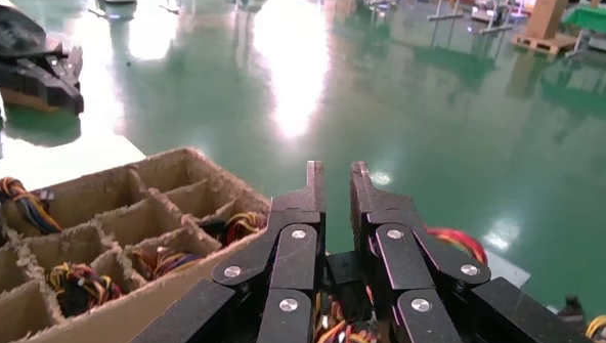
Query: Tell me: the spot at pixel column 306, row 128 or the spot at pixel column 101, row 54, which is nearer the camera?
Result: Should be the spot at pixel column 306, row 128.
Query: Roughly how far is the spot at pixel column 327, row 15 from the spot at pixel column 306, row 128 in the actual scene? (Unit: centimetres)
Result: roughly 392 cm
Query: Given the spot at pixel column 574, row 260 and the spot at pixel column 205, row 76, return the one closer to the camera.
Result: The spot at pixel column 574, row 260 is closer.
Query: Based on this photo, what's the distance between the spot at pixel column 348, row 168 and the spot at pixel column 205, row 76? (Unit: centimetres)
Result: Somewhere around 183 cm.
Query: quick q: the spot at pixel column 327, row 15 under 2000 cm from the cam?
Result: yes
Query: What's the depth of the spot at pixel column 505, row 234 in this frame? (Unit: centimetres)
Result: The spot at pixel column 505, row 234 sits about 248 cm away.
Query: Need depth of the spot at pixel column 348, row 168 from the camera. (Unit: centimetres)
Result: It's 294 cm away.
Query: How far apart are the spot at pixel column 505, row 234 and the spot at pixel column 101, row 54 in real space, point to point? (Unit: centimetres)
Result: About 380 cm.
